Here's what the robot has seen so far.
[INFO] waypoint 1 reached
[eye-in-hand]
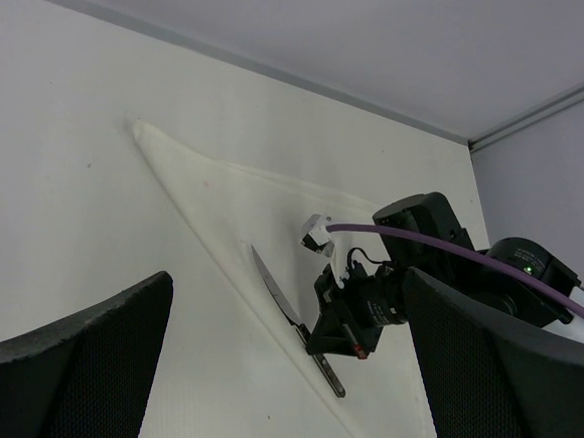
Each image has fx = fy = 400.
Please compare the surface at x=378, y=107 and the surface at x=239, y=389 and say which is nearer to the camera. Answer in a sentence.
For the surface at x=378, y=107 versus the surface at x=239, y=389, closer to the camera is the surface at x=239, y=389.

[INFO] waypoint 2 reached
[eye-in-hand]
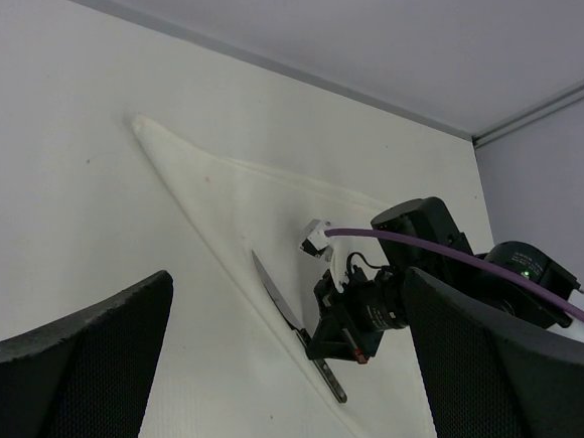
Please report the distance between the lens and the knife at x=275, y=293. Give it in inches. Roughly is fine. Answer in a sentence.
The knife at x=275, y=293 lies at roughly 20 inches from the camera.

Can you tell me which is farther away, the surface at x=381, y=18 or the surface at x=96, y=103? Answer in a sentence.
Of the surface at x=381, y=18 and the surface at x=96, y=103, the more distant from the viewpoint is the surface at x=381, y=18.

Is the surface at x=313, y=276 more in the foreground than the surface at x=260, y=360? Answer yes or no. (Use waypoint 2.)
no

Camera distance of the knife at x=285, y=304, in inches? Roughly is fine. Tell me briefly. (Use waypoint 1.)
The knife at x=285, y=304 sits 20 inches from the camera.

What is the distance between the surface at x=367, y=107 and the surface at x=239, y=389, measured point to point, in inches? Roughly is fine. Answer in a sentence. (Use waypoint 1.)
The surface at x=367, y=107 and the surface at x=239, y=389 are 22 inches apart.

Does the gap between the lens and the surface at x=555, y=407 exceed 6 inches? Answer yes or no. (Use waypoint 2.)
no

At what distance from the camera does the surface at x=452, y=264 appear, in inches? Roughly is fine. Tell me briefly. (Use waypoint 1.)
The surface at x=452, y=264 is at a depth of 14 inches.

